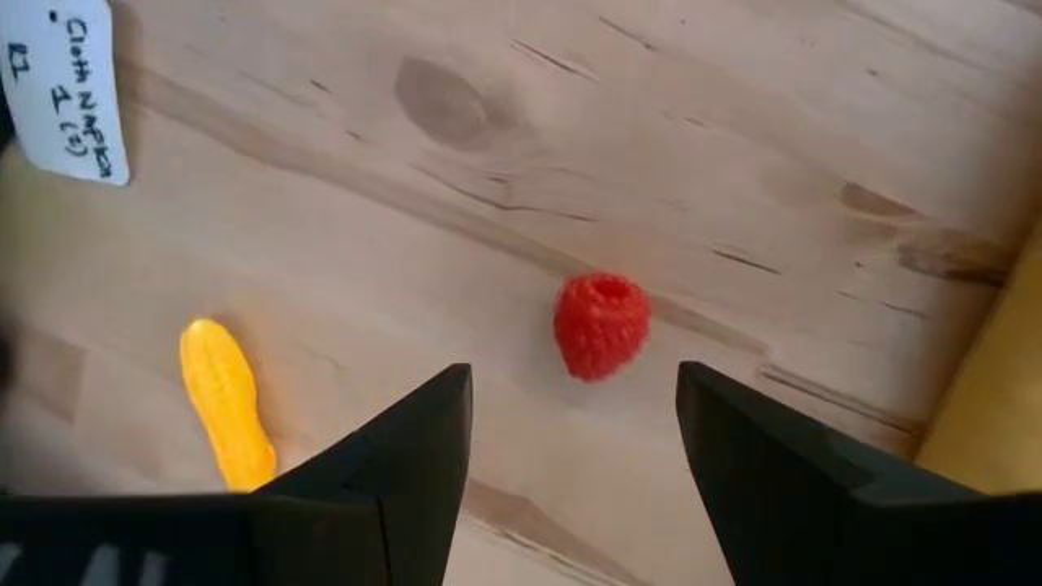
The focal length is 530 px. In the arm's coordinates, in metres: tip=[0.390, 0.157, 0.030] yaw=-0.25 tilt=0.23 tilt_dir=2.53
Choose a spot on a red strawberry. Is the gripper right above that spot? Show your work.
Red strawberry: at (603, 316)
Going straight down, the gripper lands at: (592, 349)
Gap right in the picture: about 0.002 m
Gap up in the picture: about 0.009 m
Picture right, in the arm's axes = (cos(yaw), sin(yaw)) = (cos(-0.25), sin(-0.25)) = (0.969, -0.247)
Picture up, in the arm's axes = (-sin(yaw), cos(yaw)) = (0.247, 0.969)
Move = gap right * picture right + gap up * picture up = 0.002 * (0.969, -0.247) + 0.009 * (0.247, 0.969) = (0.004, 0.008) m
Goal = tip + move = (0.390, 0.157) + (0.004, 0.008) = (0.394, 0.165) m
Distance to move = sqrt(0.004^2 + 0.008^2) = 0.009 m
Lined up (within 0.02 m)? 0.009 < 0.02, so yes
